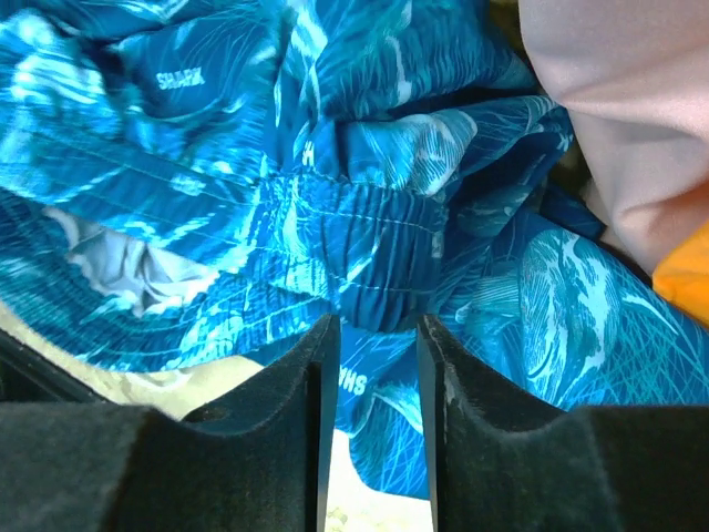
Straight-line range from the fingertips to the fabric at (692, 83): 10.0 centimeters.
